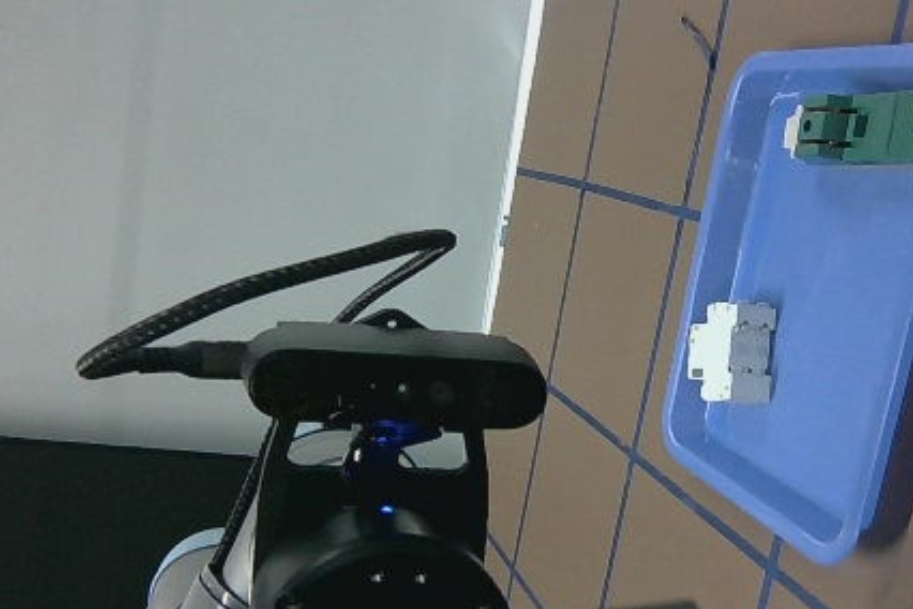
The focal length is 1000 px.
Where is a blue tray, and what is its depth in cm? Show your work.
Position in the image: (832, 245)
Edge pixels: (757, 516), (863, 48)
Size in the image = sqrt((863 - 757)**2 + (516 - 48)**2) = 480 px
True size ~ 33.3 cm
Depth = focal length * true size / size in the image = 1000 * 33.3 / 480 = 69.4 cm
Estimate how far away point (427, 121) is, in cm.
217.3
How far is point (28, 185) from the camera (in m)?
1.99
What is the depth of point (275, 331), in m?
0.28
